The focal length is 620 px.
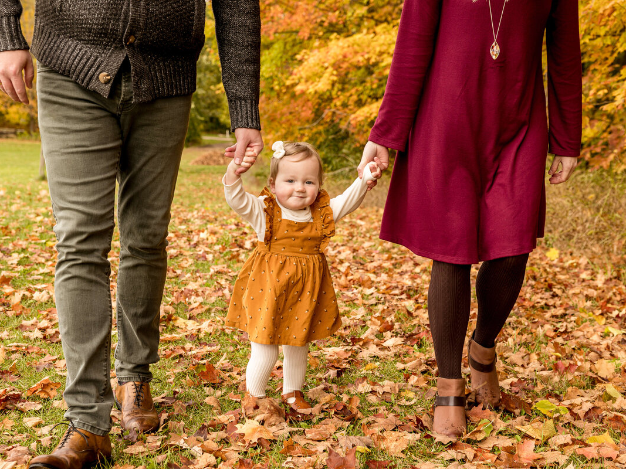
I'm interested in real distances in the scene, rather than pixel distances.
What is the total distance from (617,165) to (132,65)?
5873 mm

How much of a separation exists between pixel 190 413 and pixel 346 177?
10666 mm

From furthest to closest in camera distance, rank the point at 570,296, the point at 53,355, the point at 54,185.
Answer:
the point at 570,296 → the point at 53,355 → the point at 54,185

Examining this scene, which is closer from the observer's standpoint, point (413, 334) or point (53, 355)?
point (53, 355)

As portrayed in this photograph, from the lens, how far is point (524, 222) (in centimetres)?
234

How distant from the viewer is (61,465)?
6.43 ft

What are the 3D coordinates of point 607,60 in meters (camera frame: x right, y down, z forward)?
(2.91, -1.72, 6.10)

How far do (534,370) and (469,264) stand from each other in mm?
1232

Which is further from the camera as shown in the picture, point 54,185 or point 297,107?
point 297,107

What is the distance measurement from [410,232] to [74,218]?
1292mm

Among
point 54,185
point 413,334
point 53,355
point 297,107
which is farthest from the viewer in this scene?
point 297,107

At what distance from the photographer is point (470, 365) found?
275cm

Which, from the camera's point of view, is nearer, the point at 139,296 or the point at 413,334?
the point at 139,296

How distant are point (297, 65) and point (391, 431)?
1142 cm

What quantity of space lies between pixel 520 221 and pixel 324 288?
2.85 ft

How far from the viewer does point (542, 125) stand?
246 cm

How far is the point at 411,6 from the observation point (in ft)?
7.91

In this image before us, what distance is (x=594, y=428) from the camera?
256 centimetres

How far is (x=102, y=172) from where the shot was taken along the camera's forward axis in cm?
212

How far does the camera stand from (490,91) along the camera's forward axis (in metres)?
2.37

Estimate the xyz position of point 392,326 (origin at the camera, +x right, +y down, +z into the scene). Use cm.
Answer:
(53, 61, 410)

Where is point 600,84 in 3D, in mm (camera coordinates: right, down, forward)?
(2744, -1431, 5896)

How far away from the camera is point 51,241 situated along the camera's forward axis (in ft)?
21.2
